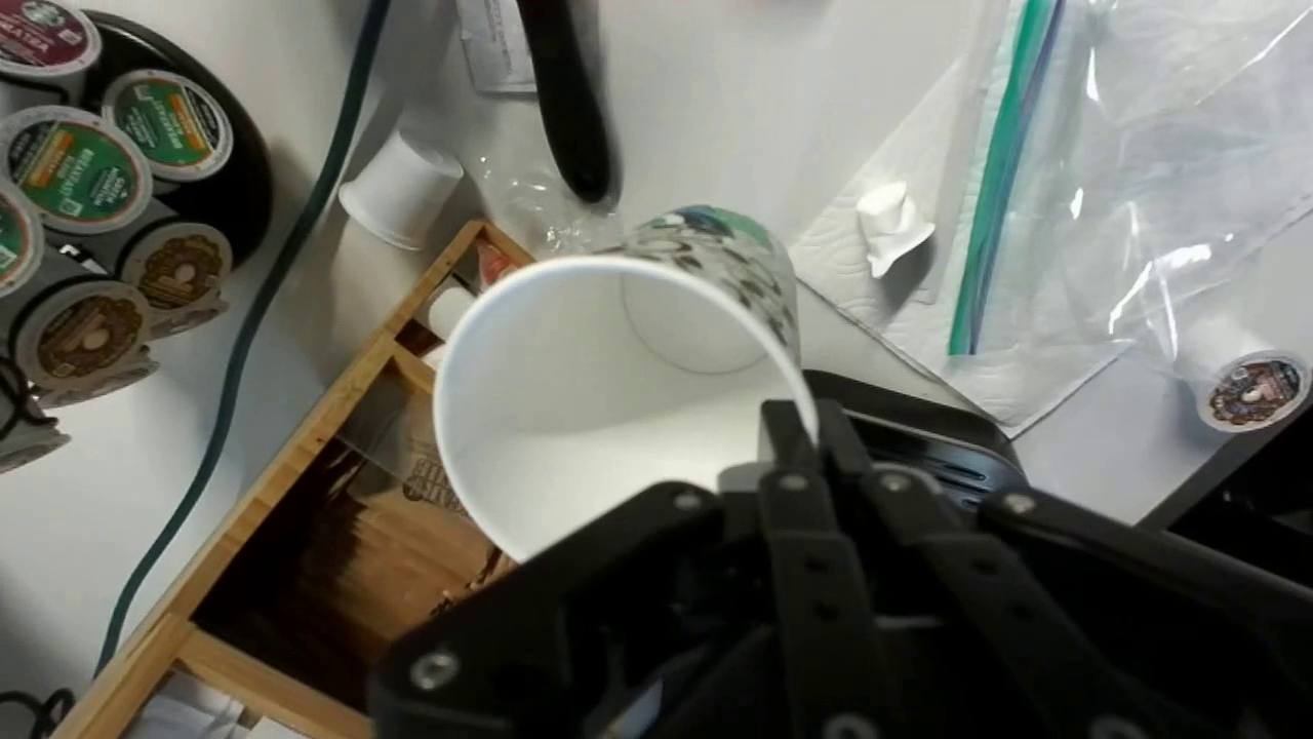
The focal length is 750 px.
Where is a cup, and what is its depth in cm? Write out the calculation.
Location: (394, 198)
Edges: (368, 230), (444, 152)
Size in pixels = √((444 − 368)² + (230 − 152)²) = 109 px
Real size ≈ 5.4 cm
Distance = focal length × real size ÷ size in pixels = 750 × 5.4 ÷ 109 = 37.2 cm
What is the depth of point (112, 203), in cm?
30.2
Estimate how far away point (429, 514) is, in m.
0.294
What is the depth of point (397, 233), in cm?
37.6
